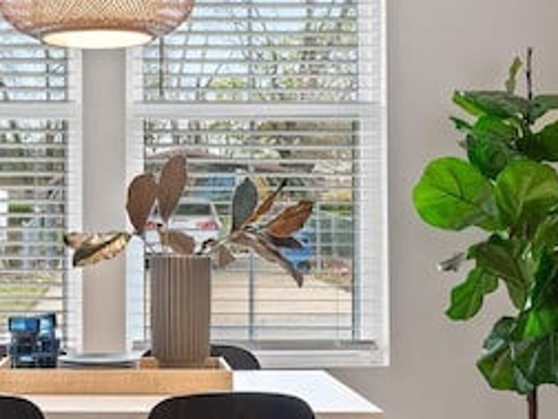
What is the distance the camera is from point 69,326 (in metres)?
4.09

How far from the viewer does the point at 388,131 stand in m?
4.17

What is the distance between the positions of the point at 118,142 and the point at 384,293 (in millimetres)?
1058

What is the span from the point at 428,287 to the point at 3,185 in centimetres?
151

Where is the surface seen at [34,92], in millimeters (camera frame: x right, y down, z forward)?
(-850, -410, 4071)

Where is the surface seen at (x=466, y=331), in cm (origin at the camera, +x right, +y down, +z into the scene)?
(64, 42, 420)

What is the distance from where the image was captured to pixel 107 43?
308cm

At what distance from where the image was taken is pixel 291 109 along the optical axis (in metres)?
4.16

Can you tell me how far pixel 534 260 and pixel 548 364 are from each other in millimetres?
308

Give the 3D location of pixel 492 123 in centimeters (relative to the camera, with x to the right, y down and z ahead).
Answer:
(63, -26, 365)

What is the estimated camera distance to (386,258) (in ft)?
13.7

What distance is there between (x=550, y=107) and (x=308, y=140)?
0.90 m

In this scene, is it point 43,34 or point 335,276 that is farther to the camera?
point 335,276

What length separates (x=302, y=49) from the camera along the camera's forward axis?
4191mm

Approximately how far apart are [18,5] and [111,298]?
147cm

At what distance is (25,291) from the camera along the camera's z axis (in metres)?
4.06

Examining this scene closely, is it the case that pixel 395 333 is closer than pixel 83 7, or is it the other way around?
pixel 83 7

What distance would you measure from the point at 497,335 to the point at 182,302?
3.91ft

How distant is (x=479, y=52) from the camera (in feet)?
13.8

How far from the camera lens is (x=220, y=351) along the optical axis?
133 inches
